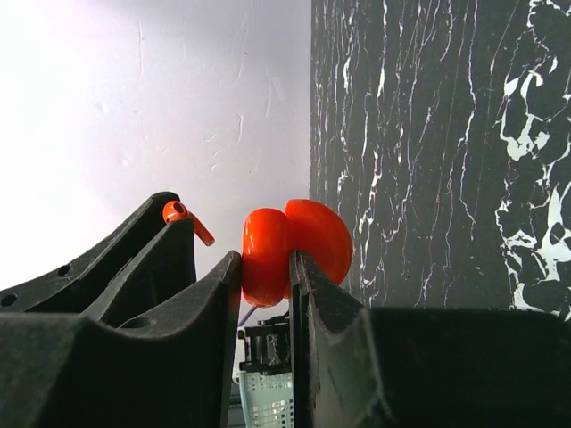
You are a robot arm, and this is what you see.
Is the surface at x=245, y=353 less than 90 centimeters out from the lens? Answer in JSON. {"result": true}
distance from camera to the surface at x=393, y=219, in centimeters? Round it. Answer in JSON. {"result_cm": 32}
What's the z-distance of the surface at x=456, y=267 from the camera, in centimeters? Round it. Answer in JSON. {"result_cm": 22}
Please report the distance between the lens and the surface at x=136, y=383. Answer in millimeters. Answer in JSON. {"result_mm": 44}
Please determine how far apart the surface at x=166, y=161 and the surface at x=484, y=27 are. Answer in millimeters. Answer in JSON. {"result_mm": 661}
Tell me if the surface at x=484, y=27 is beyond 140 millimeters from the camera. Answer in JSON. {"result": true}
